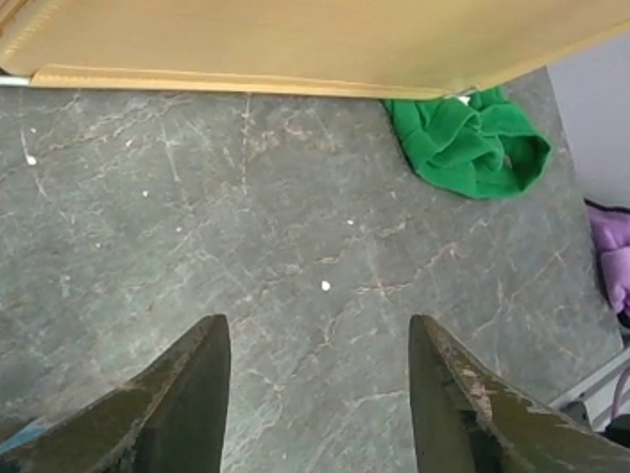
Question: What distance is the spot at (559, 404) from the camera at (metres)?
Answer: About 0.639 m from the camera.

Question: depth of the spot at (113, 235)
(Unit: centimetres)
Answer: The depth is 34.4 cm.

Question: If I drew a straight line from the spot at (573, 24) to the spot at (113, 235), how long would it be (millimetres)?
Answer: My estimate is 315 mm.

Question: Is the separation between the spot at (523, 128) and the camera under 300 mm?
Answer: no

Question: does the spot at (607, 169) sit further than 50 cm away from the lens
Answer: yes

